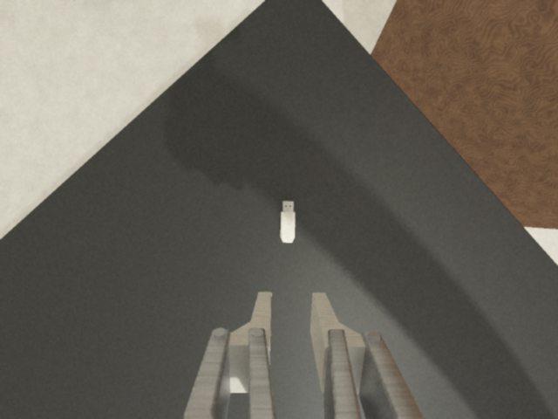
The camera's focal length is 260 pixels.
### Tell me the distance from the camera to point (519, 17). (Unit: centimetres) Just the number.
43.3

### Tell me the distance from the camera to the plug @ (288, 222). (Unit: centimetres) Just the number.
29.2

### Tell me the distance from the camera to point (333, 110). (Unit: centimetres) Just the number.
29.7

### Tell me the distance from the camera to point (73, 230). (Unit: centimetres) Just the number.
31.8

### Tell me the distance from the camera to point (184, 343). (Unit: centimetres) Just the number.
30.9

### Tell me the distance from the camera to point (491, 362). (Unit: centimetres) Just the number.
28.6

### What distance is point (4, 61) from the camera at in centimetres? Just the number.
122.8

